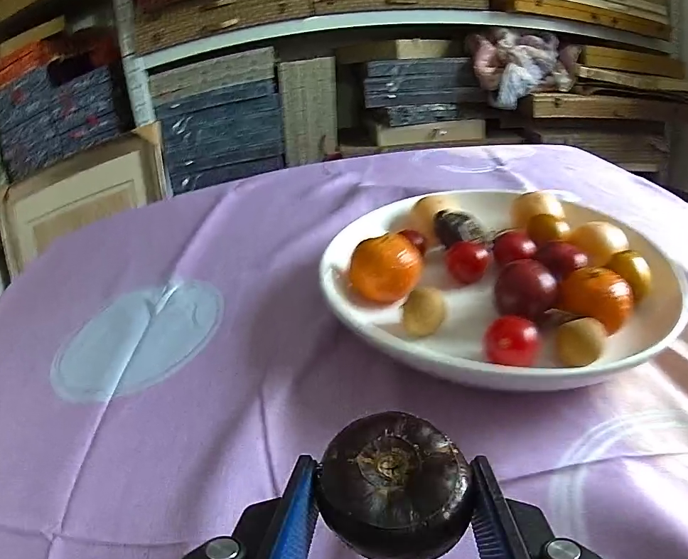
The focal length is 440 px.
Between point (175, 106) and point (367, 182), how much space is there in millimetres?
971

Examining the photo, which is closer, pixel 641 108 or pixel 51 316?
pixel 51 316

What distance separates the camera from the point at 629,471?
0.532 feet

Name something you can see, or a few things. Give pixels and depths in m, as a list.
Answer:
- dark purple fruit [394,488]: 0.099 m
- lilac-clothed desk [123,477]: 0.202 m
- white bowl [364,328]: 0.229 m

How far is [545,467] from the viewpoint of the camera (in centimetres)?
17.5

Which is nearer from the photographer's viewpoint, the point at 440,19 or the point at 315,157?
the point at 440,19

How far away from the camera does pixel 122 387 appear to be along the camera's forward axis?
0.882 ft

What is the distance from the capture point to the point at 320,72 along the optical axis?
1.269 meters

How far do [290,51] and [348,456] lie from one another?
1.440 meters

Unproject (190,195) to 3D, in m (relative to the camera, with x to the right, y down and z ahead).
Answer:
(-0.238, -0.135, 0.641)

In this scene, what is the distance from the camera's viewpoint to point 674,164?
4.515ft

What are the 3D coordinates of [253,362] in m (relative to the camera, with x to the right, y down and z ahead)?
(-0.059, 0.051, 0.273)

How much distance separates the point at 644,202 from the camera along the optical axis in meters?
0.464

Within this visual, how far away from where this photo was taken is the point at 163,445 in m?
0.220

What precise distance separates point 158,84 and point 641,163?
5.552 feet

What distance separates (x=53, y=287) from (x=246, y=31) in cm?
100.8

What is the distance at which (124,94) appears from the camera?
1.208m

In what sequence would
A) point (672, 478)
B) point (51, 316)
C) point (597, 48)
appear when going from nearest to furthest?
point (672, 478) < point (51, 316) < point (597, 48)
